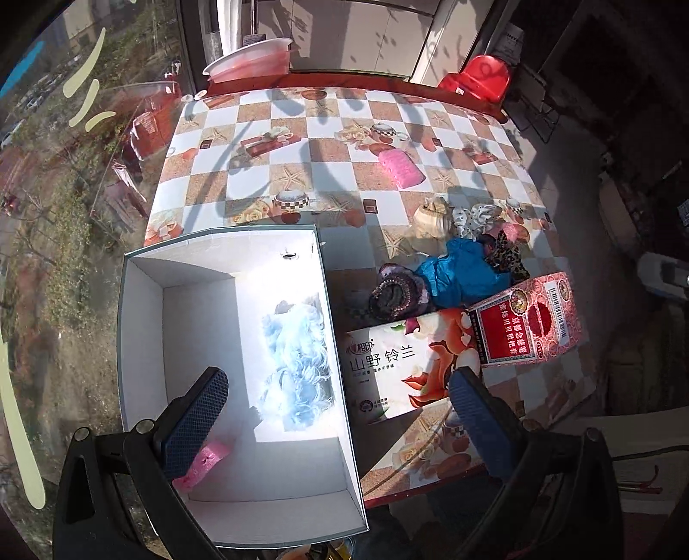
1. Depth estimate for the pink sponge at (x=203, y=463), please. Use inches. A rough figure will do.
Roughly 8 in
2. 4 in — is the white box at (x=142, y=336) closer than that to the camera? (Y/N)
N
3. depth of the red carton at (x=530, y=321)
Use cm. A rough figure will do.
Roughly 19 cm
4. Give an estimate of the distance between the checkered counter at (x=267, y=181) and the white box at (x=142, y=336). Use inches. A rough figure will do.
Roughly 11 in
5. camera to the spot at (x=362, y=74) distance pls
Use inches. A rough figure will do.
Roughly 53 in
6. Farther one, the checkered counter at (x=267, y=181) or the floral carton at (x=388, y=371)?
The checkered counter
